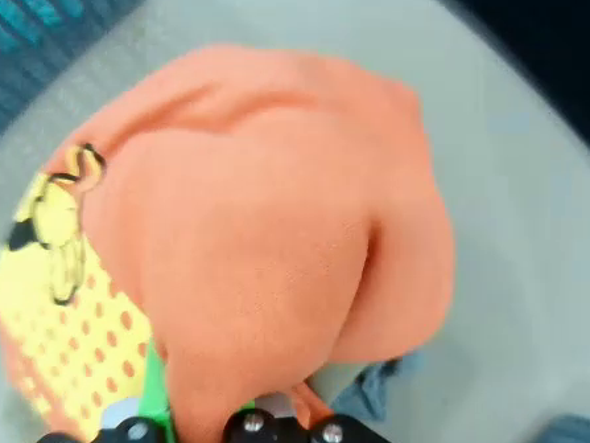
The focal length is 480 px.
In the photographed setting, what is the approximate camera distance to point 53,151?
0.341m

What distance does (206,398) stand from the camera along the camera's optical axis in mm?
104

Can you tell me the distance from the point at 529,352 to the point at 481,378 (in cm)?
3.9

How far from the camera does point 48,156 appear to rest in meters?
0.341

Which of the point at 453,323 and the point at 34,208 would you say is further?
the point at 453,323

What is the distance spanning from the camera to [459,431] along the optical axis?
288 millimetres

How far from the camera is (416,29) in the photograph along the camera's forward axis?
334mm

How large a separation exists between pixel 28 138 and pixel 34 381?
23.7cm

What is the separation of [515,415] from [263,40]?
12.69 inches

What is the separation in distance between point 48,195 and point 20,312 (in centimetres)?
5.4

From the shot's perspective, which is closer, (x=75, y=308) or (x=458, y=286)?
(x=75, y=308)

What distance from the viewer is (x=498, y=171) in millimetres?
314

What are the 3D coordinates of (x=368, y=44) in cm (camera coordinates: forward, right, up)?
(33.5, 5.4, 13.0)

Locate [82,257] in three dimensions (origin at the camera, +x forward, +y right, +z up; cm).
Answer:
(17.2, -8.1, -1.3)

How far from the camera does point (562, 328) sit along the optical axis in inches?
11.56

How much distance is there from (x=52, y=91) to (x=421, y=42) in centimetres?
29.2

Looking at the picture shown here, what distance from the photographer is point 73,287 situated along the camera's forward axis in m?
0.173

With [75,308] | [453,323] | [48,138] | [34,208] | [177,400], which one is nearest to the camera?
[177,400]

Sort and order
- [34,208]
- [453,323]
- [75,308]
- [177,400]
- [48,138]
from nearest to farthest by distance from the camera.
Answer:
[177,400] < [75,308] < [34,208] < [453,323] < [48,138]

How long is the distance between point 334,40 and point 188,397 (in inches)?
11.61

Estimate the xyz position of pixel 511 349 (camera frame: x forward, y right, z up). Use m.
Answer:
(0.295, 0.146, -0.085)

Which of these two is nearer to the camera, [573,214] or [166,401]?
[166,401]

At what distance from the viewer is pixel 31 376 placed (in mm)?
182
